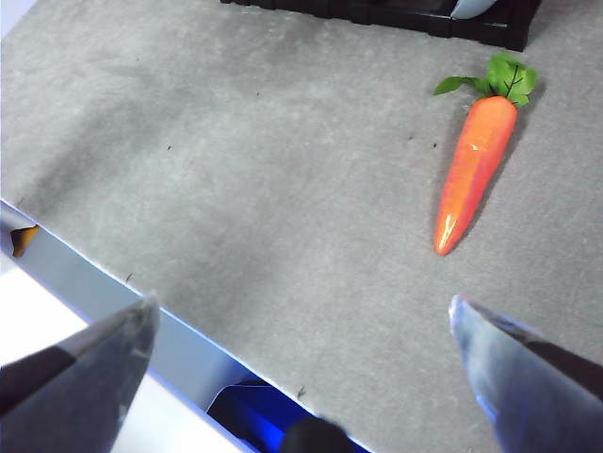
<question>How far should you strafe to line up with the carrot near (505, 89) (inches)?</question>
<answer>My estimate is 6.7 in to the right.</answer>
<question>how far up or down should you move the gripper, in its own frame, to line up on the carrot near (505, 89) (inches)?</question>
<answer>Go 1.9 in up.</answer>
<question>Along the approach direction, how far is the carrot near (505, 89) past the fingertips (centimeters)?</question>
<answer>About 27.0 cm.</answer>
